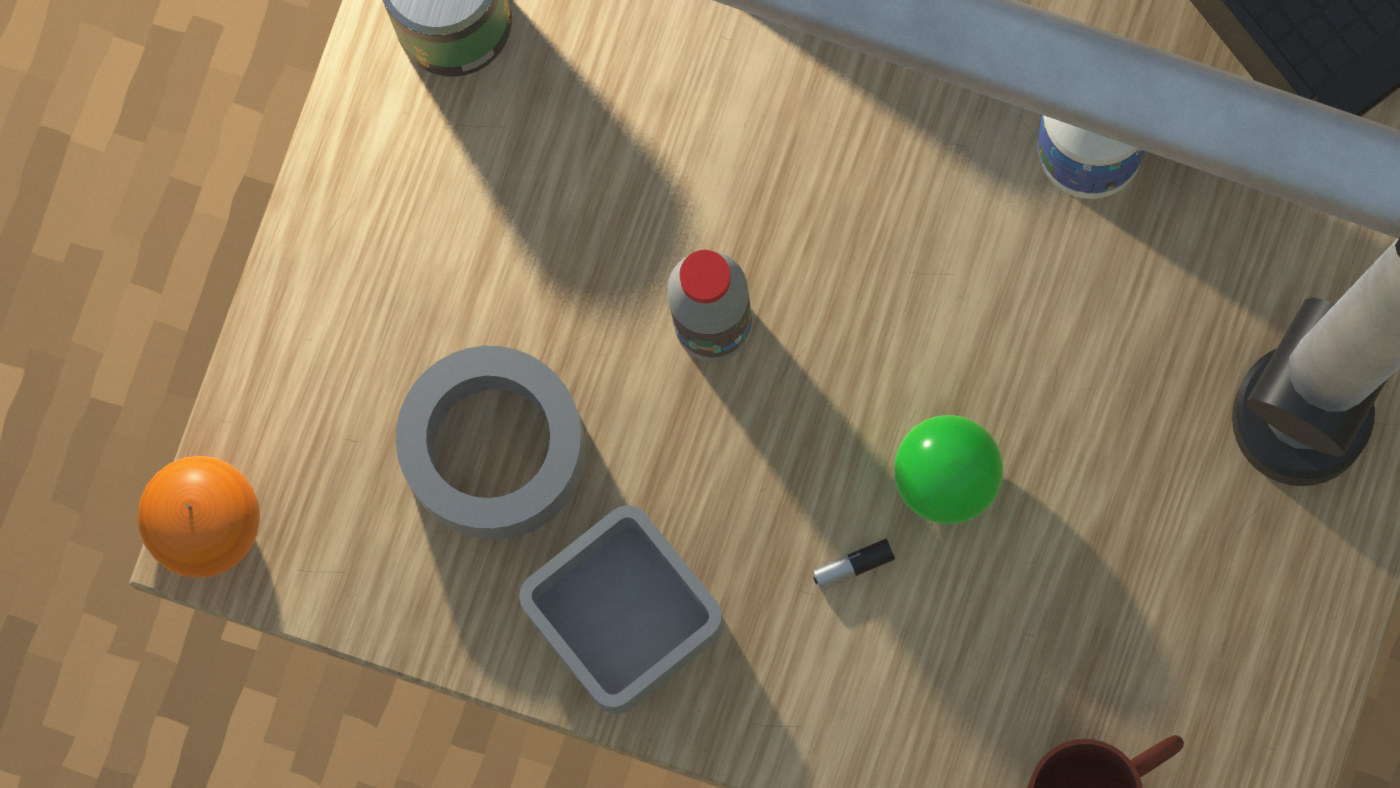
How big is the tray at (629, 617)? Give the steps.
True span ≈ 10.2 cm
Opposite edges: (570, 544), (674, 674)
Span in the image = √((674 - 570)² + (674 - 544)²) = 166 px
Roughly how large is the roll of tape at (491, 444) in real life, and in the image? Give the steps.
True span ≈ 11.8 cm
Opposite edges: (448, 356), (534, 529)
Span in the image = √((534 - 448)² + (529 - 356)²) = 193 px
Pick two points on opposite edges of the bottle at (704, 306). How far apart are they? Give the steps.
True span ≈ 4.7 cm
Opposite edges: (671, 312), (749, 299)
Span in the image = √((749 - 671)² + (312 - 299)²) = 79 px
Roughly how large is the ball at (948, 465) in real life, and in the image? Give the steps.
True span ≈ 6.6 cm
Opposite edges: (948, 415), (948, 523)
Span in the image = 523 - 415 = 108 px
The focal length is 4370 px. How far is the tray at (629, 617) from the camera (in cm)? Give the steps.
Distance from the camera = focal length · true span / span in the image = 4370 · 10.2 / 166 = 268.5 cm
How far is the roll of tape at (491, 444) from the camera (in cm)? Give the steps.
Distance from the camera = focal length · true span / span in the image = 4370 · 11.8 / 193 = 267.2 cm
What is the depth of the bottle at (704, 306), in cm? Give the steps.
Distance from the camera = focal length · true span / span in the image = 4370 · 4.7 / 79 = 260.0 cm
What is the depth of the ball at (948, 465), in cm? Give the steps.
Distance from the camera = focal length · true span / span in the image = 4370 · 6.6 / 108 = 267.1 cm
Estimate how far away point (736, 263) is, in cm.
262.7
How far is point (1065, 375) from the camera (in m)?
2.72
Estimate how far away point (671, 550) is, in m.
2.66
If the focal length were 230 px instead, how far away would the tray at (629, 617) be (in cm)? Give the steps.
Distance from the camera = focal length · true span / span in the image = 230 · 10.2 / 166 = 14.1 cm
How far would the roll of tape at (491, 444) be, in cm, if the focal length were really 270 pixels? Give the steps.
Distance from the camera = focal length · true span / span in the image = 270 · 11.8 / 193 = 16.5 cm
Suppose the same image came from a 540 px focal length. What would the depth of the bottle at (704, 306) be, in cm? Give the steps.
Distance from the camera = focal length · true span / span in the image = 540 · 4.7 / 79 = 32.1 cm
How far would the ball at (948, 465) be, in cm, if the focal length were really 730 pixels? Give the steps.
Distance from the camera = focal length · true span / span in the image = 730 · 6.6 / 108 = 44.6 cm
